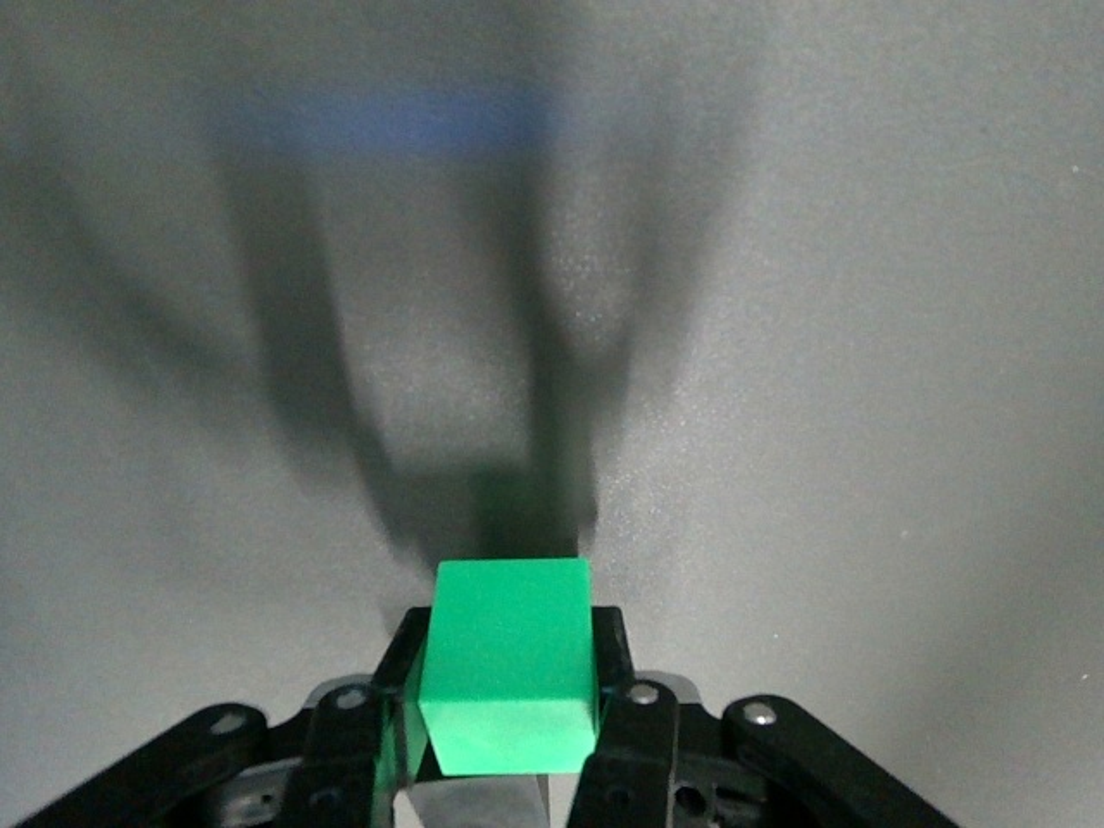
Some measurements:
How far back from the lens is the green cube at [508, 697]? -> 12.7 centimetres.
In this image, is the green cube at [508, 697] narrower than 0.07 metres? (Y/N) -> Y.
